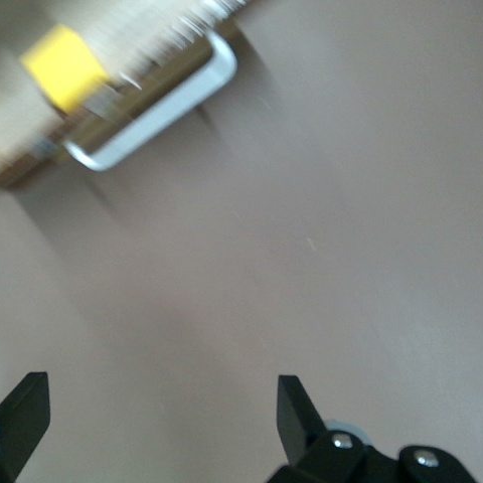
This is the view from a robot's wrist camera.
**Question:** Along the approach direction, how far is the handle @ column 161, row 115 past the fingertips?
**Answer:** 19.9 centimetres.

**Question:** The handle @ column 161, row 115 left of the gripper? Return a boolean.
**Answer:** True

